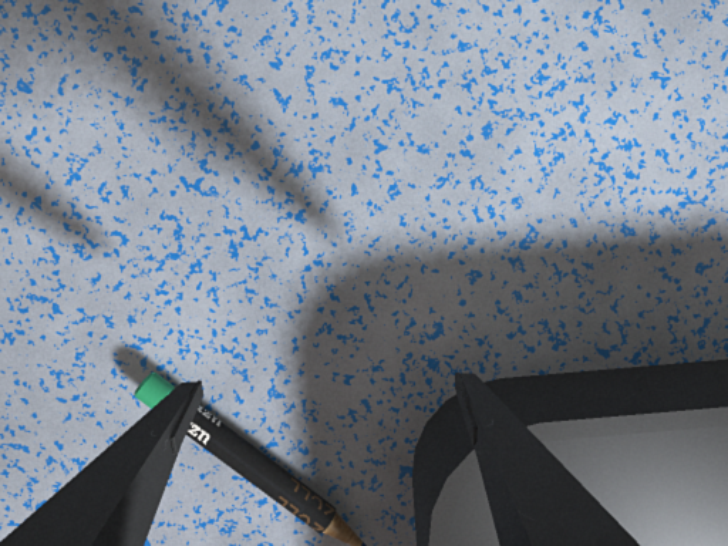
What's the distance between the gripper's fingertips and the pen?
5.0 cm.
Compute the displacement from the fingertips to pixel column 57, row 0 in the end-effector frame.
8.3 cm left, 9.9 cm up, 5.8 cm forward.
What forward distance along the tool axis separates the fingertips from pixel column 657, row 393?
0.9 cm.
